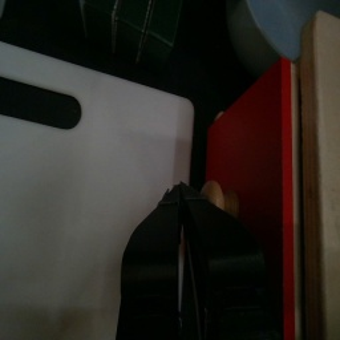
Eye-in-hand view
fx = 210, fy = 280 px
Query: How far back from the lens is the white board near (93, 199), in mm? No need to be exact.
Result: 158 mm
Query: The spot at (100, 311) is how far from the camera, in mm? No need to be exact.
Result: 146 mm
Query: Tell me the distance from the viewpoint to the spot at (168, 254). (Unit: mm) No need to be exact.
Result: 74 mm
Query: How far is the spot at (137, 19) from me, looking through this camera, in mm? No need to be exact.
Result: 152 mm
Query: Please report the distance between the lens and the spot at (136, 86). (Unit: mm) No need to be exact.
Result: 183 mm
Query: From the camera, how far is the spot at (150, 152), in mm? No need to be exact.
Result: 177 mm
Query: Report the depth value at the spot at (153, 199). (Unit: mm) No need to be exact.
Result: 171 mm
